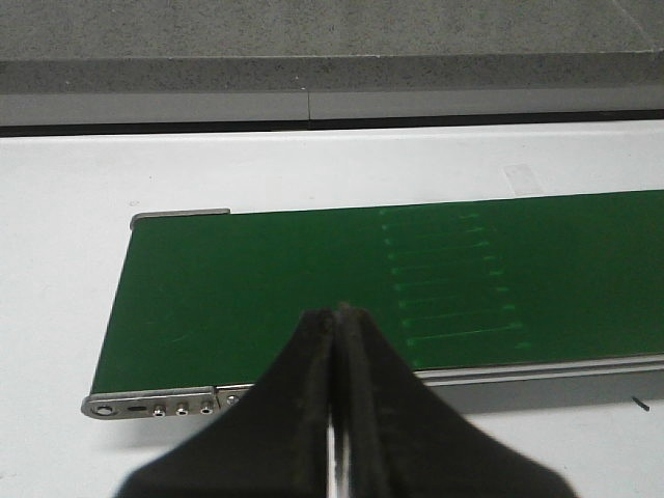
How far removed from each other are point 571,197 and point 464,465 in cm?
41.4

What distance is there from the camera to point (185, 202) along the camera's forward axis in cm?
52.0

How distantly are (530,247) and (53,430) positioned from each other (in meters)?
0.37

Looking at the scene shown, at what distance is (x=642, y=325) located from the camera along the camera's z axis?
0.34m

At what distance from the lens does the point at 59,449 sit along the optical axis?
0.35m

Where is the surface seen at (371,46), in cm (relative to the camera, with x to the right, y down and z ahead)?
(4.2, -19.3, 54.9)

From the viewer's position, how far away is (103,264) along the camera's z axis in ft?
1.52

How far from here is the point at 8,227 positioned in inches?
19.46

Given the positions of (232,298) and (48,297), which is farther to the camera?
(48,297)

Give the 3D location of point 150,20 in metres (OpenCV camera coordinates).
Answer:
(-0.207, -0.234, 0.585)

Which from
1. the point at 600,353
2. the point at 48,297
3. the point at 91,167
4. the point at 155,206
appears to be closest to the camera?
the point at 600,353

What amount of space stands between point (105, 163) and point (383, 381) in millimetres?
549

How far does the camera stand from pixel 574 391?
38.6 centimetres

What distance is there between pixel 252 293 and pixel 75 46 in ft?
1.21

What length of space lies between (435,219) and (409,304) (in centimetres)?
8.7

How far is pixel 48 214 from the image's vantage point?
507 millimetres

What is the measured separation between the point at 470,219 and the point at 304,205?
177mm

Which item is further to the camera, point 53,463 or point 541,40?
point 541,40

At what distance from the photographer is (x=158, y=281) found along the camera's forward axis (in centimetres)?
37.0

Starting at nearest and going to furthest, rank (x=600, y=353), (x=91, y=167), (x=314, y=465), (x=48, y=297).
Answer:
(x=314, y=465)
(x=600, y=353)
(x=48, y=297)
(x=91, y=167)

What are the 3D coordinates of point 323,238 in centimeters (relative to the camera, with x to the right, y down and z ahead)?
(-0.8, 1.0, 39.9)

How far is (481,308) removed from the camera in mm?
353

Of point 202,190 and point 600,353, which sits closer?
point 600,353
